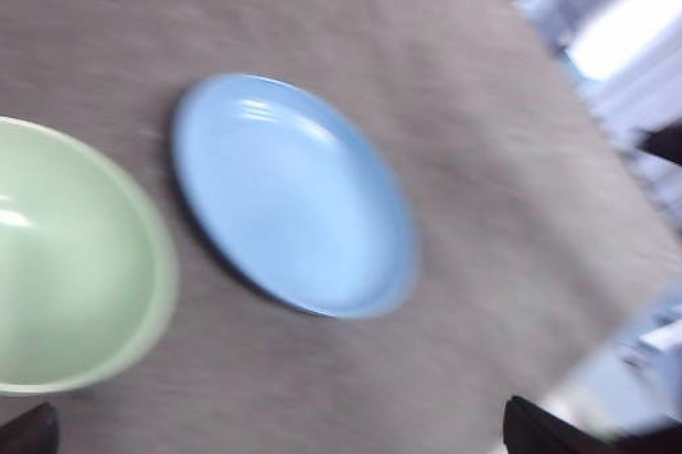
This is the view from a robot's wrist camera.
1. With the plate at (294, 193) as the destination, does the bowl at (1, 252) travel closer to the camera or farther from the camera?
farther
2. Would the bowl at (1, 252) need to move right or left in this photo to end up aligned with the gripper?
right
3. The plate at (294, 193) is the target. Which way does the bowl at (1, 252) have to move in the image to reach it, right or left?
right
